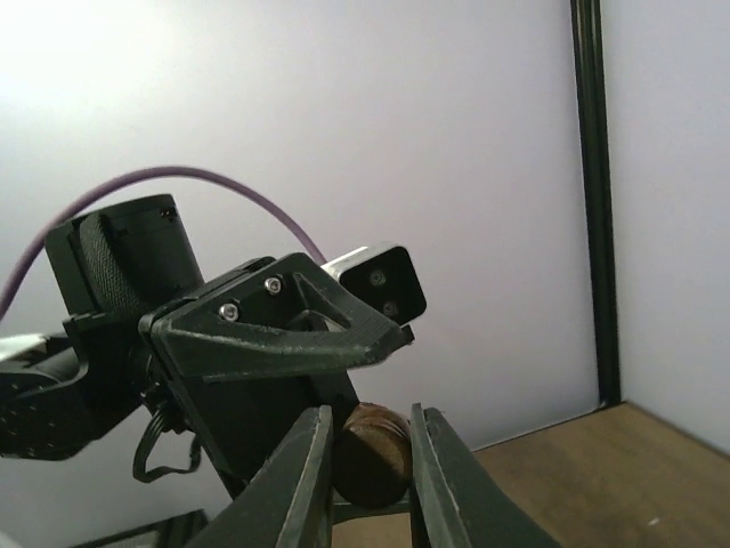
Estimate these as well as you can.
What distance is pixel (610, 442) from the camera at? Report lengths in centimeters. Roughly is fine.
67 cm

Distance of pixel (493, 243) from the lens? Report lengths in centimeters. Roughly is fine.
73 cm

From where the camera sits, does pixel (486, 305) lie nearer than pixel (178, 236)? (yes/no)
no

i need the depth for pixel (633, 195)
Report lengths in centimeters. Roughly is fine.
69 cm

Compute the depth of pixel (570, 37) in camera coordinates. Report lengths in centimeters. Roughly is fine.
69 cm

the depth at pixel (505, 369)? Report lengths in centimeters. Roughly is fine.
77 cm

